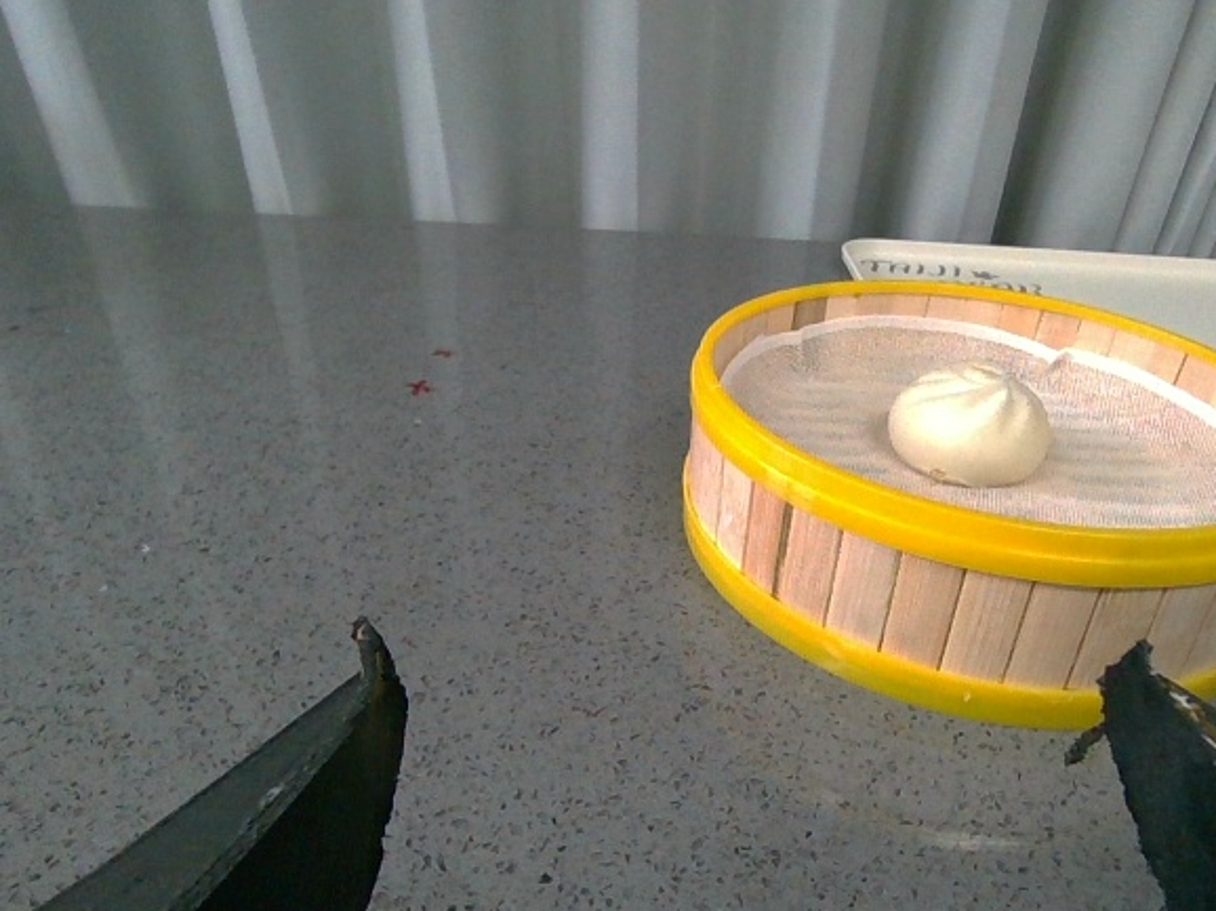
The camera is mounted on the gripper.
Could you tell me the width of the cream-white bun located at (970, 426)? around 5.8cm
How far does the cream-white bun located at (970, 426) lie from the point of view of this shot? around 29.9cm
